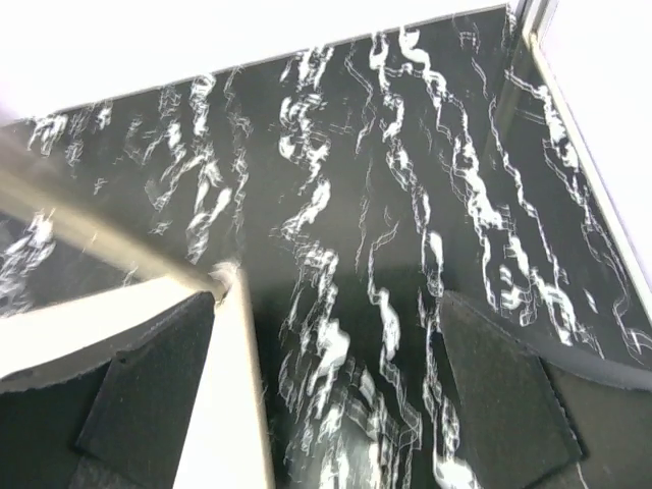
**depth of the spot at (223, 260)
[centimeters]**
39.7 cm

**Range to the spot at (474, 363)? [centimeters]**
11.4 cm

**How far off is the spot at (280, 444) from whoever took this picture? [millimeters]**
328 mm

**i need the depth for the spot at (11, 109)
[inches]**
20.0 in

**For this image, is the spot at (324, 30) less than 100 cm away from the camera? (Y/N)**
Y

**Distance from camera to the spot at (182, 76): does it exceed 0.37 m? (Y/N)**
Y

